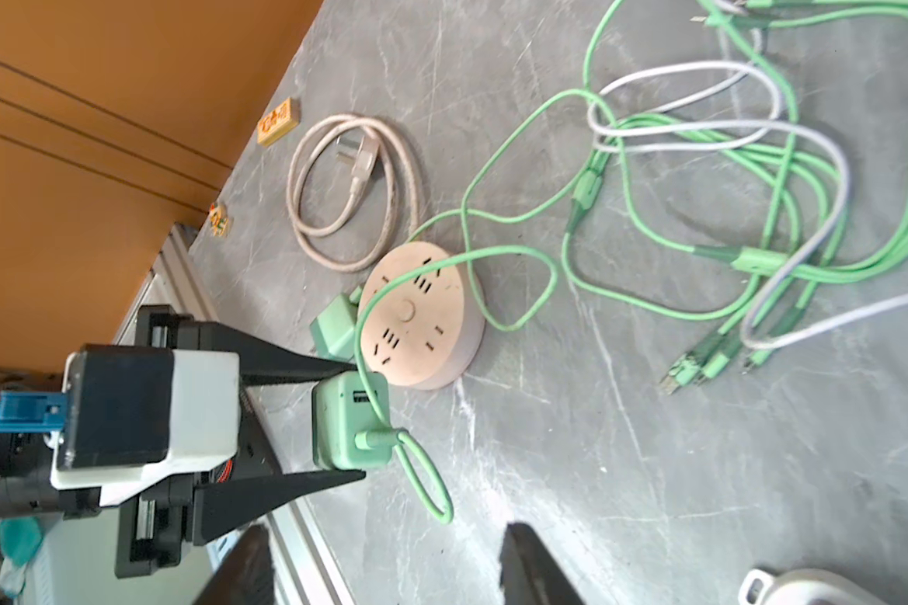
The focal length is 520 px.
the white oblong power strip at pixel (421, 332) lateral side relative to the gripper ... right
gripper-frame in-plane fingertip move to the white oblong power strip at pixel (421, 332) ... right: 0.022 m; down: 0.124 m
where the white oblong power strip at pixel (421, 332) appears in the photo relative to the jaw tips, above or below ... above
